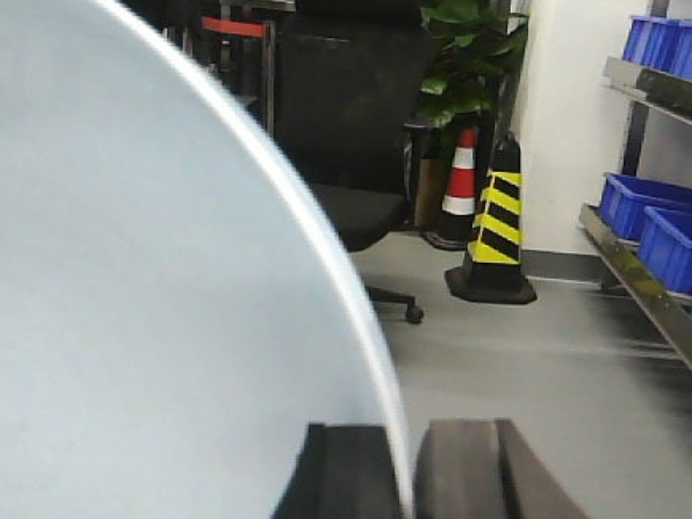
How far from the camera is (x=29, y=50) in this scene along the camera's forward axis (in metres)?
0.134

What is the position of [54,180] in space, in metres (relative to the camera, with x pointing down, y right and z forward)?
(-0.015, -0.053, 0.150)

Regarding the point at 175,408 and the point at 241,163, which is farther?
the point at 175,408

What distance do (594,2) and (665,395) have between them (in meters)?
1.389

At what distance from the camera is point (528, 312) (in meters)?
2.892

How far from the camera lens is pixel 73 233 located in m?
0.153

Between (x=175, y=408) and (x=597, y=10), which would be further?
(x=597, y=10)

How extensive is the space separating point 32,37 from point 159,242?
0.128 feet

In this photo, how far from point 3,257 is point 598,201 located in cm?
300.2

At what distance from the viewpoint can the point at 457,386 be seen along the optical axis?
2314mm

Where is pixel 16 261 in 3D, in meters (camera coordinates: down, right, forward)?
(0.000, -0.064, 0.159)

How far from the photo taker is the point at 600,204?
9.391 feet

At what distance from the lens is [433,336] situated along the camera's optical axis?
2.602m

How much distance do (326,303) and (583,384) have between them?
243.3 centimetres

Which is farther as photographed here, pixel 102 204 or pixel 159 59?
pixel 102 204

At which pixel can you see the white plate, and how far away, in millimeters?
[88,336], 159 millimeters

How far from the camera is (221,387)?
149mm

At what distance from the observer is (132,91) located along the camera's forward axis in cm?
12.2
